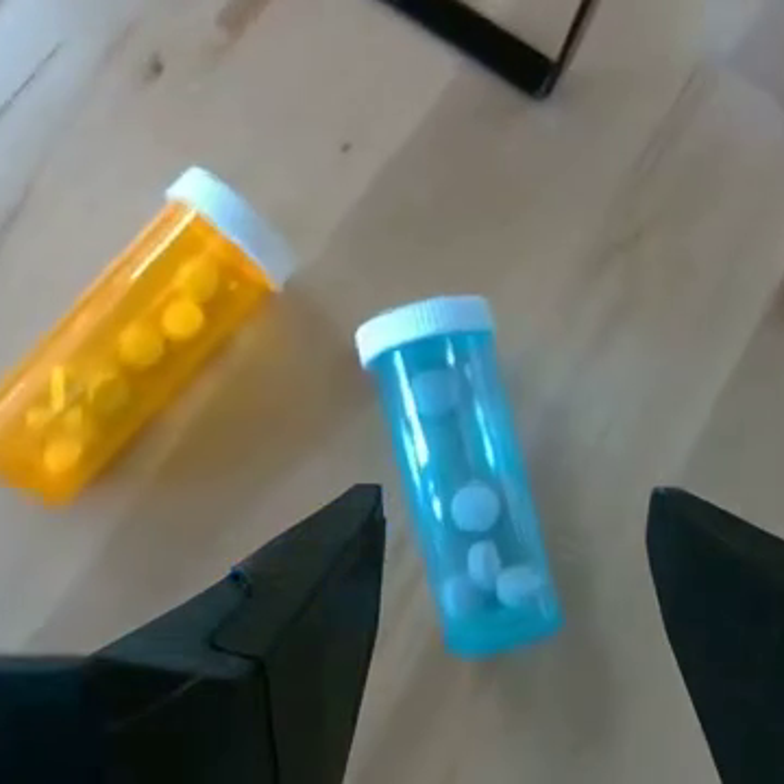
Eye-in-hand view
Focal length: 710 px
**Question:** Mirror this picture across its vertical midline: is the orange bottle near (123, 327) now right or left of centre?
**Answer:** right

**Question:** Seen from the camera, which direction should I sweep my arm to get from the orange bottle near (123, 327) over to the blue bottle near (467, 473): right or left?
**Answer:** right

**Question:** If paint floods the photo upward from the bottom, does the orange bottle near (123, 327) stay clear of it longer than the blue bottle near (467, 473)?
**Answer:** yes

